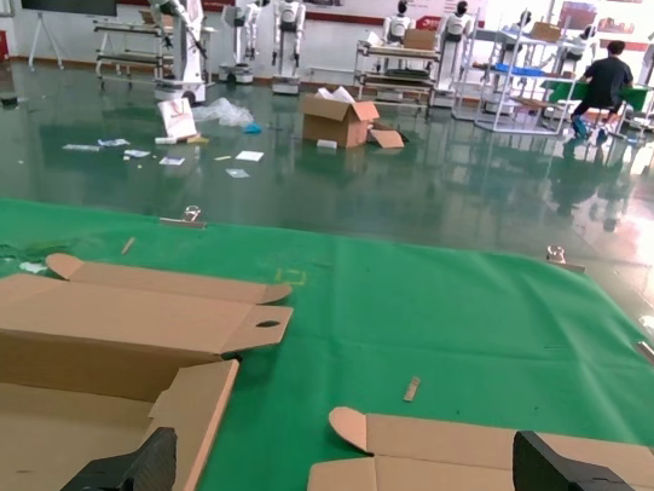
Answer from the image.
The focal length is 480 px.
Give the depth of the spot at pixel 260,316 relative to the camera. (Unit: cm) No need to be exact.
Answer: 50 cm
Depth of the spot at pixel 590,425 from the viewer? (Unit: cm) No need to be exact.
Answer: 42 cm
Which of the two, the spot at pixel 538,209 or the spot at pixel 526,172, is further from the camera?
Answer: the spot at pixel 526,172
